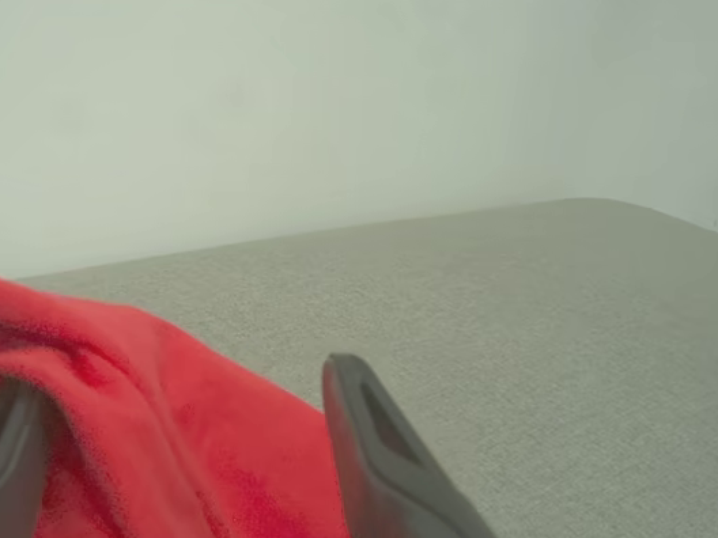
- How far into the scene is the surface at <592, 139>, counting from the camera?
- ~31 inches
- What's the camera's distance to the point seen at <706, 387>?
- ~17 inches
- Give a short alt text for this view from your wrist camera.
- Red cloth at the gripper, grey surface
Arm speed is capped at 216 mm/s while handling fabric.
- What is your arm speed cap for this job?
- 216 mm/s
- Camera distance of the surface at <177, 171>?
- ~20 inches
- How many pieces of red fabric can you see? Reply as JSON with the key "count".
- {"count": 1}
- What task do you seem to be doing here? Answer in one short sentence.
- I seem to be handling a piece of soft fabric with my gripper.
